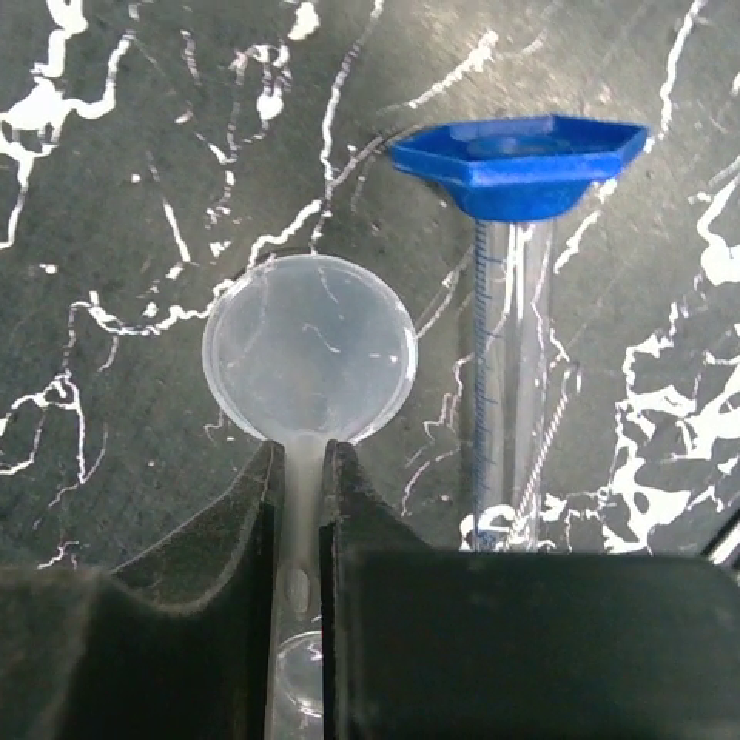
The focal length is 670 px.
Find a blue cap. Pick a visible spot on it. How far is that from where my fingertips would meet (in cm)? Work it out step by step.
Where the fingertips would meet: pixel (304, 456), depth ≈ 14.9 cm
Blue cap: pixel (518, 165), depth ≈ 13.2 cm
Forward = object depth - fingertip depth = 13.2 - 14.9 = -1.7 cm
Right of the fingertips ≈ 4.3 cm
Down from the fingertips ≈ -5.9 cm
Straight-line distance = sqrt(forward^2 + right^2 + down^2) = sqrt((-1.7)^2 + 4.3^2 + (-5.9)^2) = 7.5 cm
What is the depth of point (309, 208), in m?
0.19
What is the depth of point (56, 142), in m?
0.18
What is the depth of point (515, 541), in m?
0.23
